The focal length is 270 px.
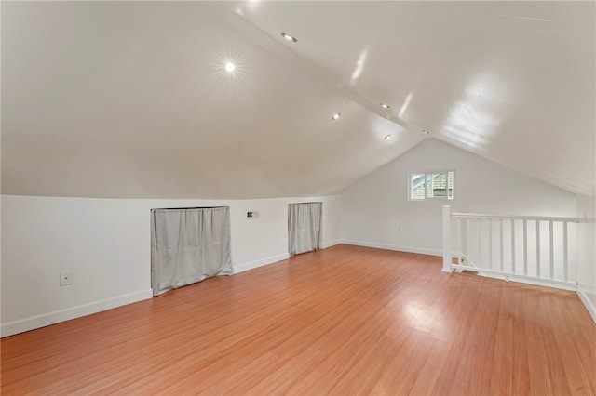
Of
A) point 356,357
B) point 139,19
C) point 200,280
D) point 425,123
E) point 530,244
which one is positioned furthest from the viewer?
point 530,244

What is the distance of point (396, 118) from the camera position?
12.3 feet

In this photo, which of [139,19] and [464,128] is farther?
[464,128]

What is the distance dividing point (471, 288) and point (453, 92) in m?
3.24

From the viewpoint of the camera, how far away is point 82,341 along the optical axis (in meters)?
2.38

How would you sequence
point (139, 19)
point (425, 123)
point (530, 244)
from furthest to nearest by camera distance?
point (530, 244)
point (425, 123)
point (139, 19)

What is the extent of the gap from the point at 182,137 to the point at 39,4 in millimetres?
1378

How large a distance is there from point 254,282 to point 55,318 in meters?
2.22

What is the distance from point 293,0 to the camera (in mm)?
1158

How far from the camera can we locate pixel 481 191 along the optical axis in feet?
17.0

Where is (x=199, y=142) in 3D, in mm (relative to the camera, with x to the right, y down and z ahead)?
(-1053, -594, 2863)

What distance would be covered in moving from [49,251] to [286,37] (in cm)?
303

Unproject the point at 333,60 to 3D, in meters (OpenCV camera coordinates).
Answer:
(0.25, -0.96, 1.86)

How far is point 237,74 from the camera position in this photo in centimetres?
231

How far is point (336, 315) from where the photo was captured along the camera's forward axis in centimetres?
288

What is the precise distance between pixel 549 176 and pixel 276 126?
3.36 meters

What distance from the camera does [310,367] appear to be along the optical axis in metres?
2.01

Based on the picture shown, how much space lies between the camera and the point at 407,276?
422cm

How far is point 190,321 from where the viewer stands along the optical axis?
2.76 metres

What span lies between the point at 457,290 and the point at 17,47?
4.77m

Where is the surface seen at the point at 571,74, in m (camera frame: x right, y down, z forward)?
(0.76, -0.34, 0.74)

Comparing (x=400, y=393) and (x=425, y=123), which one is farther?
(x=425, y=123)

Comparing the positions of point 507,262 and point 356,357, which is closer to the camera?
point 356,357
